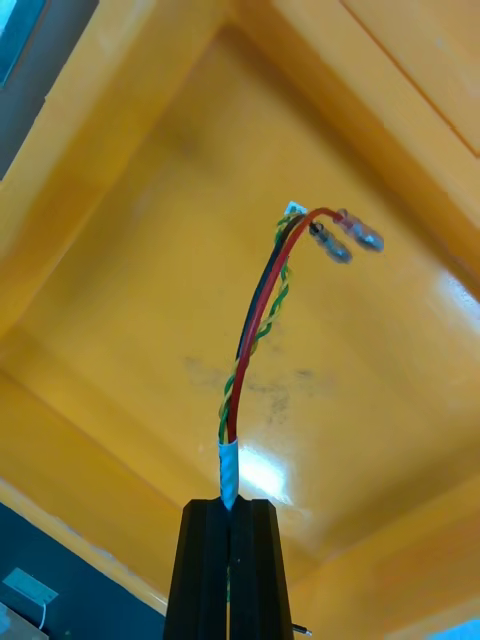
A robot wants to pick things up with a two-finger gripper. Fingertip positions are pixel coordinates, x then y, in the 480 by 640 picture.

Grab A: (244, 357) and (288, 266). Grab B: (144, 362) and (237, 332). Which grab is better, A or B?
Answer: A

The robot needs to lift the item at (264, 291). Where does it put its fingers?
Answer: [[231, 294], [279, 293]]

